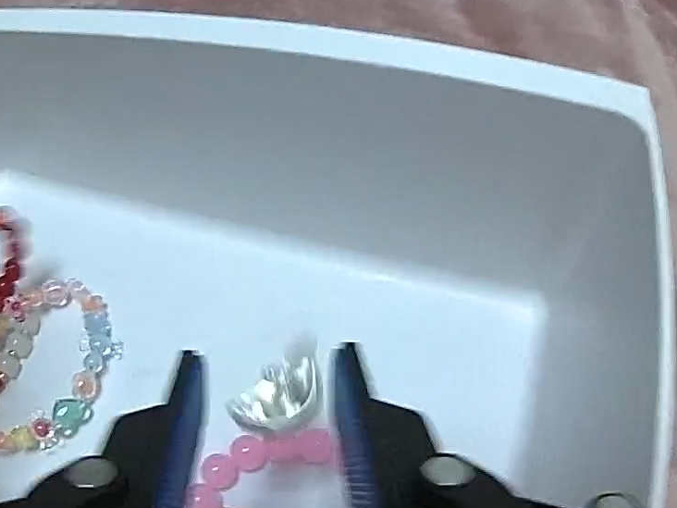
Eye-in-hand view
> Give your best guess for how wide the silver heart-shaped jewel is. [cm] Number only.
3.4
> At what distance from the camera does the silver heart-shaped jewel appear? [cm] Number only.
19.8
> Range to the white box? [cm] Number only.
21.5
